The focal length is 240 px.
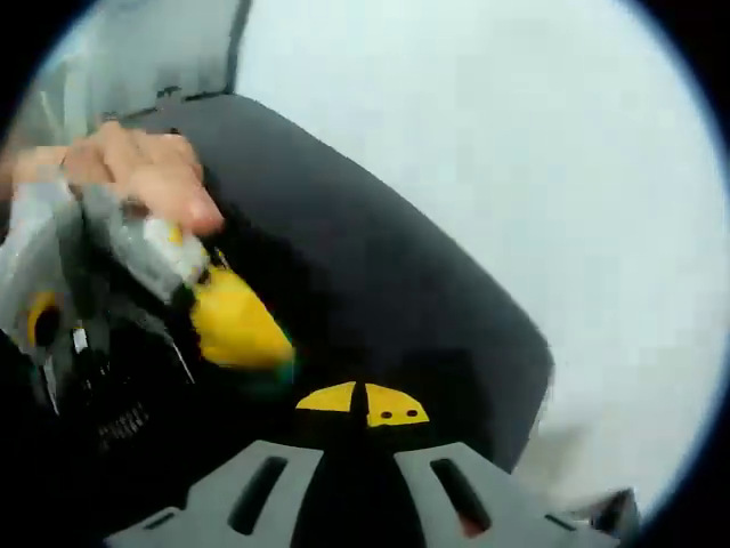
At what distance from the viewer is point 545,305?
256 mm

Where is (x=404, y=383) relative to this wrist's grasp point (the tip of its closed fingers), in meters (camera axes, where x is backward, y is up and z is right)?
(-0.043, -0.029, 0.021)

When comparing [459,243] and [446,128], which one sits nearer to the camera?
[446,128]

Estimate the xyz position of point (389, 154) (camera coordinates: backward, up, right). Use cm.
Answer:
(-34.5, 18.7, 4.2)

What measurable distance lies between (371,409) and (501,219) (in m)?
0.279

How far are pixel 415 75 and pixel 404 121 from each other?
7.6 cm

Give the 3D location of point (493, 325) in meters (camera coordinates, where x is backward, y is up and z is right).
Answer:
(-0.237, -0.059, 0.147)

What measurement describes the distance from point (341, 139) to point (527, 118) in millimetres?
327

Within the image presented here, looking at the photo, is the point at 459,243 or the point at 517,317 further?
the point at 459,243

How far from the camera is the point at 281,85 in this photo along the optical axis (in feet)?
1.480

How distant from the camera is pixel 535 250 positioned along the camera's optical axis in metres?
0.244

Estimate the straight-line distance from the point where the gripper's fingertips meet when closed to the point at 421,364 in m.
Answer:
0.071

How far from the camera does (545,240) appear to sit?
22.8 centimetres

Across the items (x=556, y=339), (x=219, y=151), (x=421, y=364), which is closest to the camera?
(x=421, y=364)

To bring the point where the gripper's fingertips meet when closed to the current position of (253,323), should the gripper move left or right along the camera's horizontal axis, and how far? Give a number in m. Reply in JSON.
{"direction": "left", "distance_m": 0.063}

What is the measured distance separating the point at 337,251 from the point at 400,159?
0.199 metres

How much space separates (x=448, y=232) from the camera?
328 mm

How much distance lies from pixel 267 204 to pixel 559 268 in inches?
14.27

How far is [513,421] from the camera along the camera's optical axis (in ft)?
0.565

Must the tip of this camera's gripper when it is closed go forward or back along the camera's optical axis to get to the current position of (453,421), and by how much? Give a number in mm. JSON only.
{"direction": "forward", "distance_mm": 32}

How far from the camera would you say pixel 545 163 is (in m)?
0.189

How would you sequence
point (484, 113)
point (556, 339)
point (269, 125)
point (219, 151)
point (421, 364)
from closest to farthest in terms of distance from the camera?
point (421, 364) < point (484, 113) < point (556, 339) < point (219, 151) < point (269, 125)

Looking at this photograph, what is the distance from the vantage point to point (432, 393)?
6.73 inches

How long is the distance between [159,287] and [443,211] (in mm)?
333

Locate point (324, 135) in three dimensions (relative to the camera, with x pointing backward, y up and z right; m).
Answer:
(-0.428, 0.281, -0.077)

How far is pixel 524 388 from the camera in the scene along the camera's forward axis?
198mm

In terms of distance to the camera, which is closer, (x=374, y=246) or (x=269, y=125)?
(x=374, y=246)
